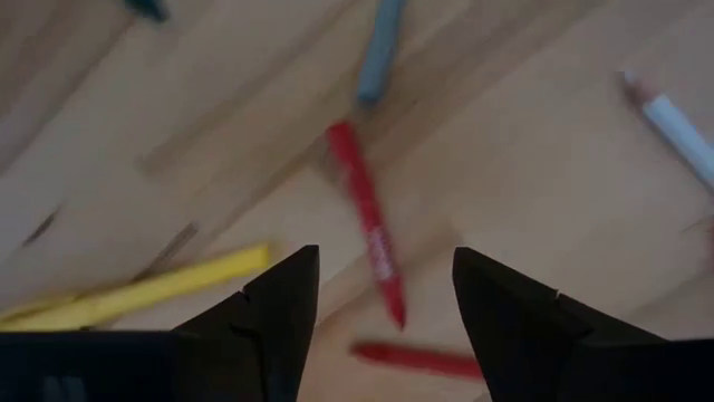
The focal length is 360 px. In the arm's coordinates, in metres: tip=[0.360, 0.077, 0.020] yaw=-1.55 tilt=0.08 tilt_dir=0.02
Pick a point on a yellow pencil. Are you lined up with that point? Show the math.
Yellow pencil: pixel (140, 292)
Going straight down, the gripper lands at: (386, 235)
Error right in the picture ≈ -0.096 m
Error up in the picture ≈ -0.023 m
Picture right, in the arm's axes = (cos(yaw), sin(yaw)) = (cos(-1.55), sin(-1.55)) = (0.021, -1.000)
Picture up, in the arm's axes = (-sin(yaw), cos(yaw)) = (1.000, 0.021)
Move = error right × picture right + error up × picture up = -0.096 × (0.021, -1.000) + (-0.023) × (1.000, 0.021) = (-0.025, 0.096) m
Goal = tip + move = (0.360, 0.077) + (-0.025, 0.096) = (0.335, 0.173) m
Length of the move = √((-0.025)² + 0.096²) = 0.099 m
Lined up (within 0.02 m)? 0.099 ≥ 0.02, so no
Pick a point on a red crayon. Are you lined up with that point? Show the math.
Red crayon: pixel (367, 218)
Going straight down, the gripper lands at: (386, 235)
Error right in the picture ≈ -0.007 m
Error up in the picture ≈ 0.007 m
Picture right, in the arm's axes = (cos(yaw), sin(yaw)) = (cos(-1.55), sin(-1.55)) = (0.021, -1.000)
Picture up, in the arm's axes = (-sin(yaw), cos(yaw)) = (1.000, 0.021)
Move = error right × picture right + error up × picture up = -0.007 × (0.021, -1.000) + 0.007 × (1.000, 0.021) = (0.007, 0.007) m
Goal = tip + move = (0.360, 0.077) + (0.007, 0.007) = (0.367, 0.084) m
Length of the move = √(0.007² + 0.007²) = 0.010 m
Lined up (within 0.02 m)? 0.010 < 0.02, so yes
